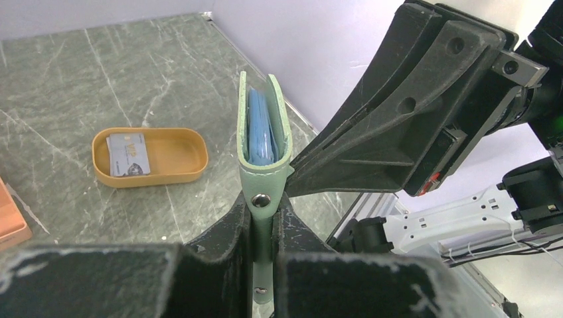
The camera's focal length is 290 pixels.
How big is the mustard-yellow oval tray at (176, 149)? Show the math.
Real size ≈ 19.5 cm
Opposite edges: (92, 159), (207, 154)
Size in the image = √((207 - 92)² + (159 - 154)²) = 115 px
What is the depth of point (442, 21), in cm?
14.0
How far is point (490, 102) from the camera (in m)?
0.145
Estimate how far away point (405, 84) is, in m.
0.144
